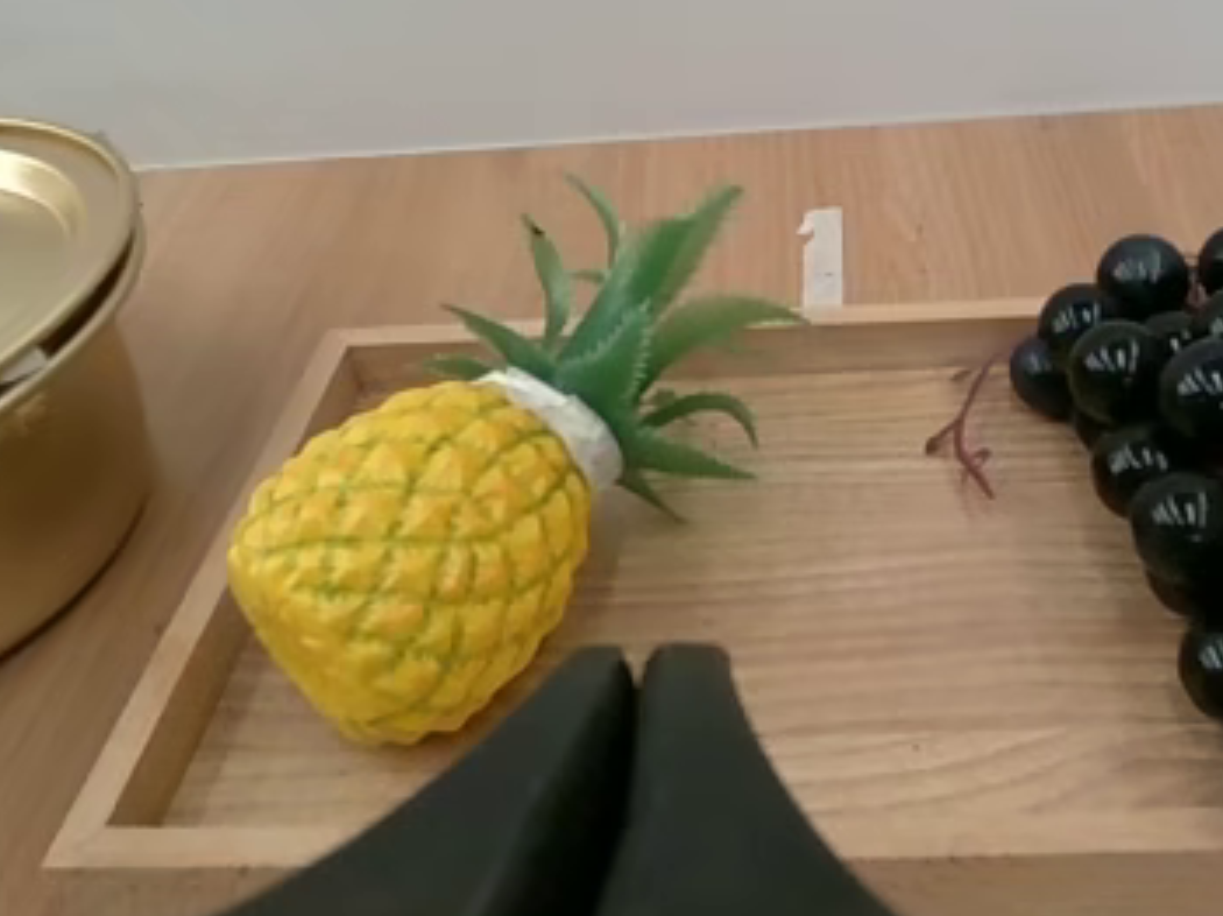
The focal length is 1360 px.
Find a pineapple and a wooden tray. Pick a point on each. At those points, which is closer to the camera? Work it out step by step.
Pineapple: at (403, 568), depth ≈ 23.3 cm
Wooden tray: at (952, 659), depth ≈ 27.2 cm
Compare the depths: 23.3 < 27.2
Closer: pineapple
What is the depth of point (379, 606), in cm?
23.1
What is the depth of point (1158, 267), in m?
0.309
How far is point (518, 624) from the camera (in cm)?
24.9
